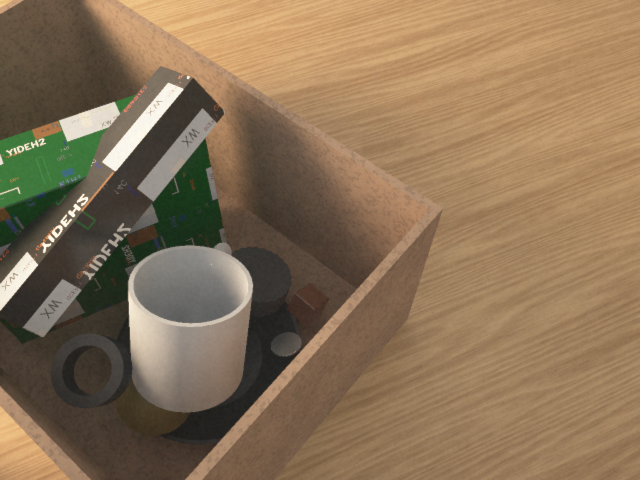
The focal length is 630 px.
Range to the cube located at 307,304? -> 0.51 m.
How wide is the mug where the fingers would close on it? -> 0.07 m.
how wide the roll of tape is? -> 0.05 m.
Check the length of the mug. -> 0.11 m.
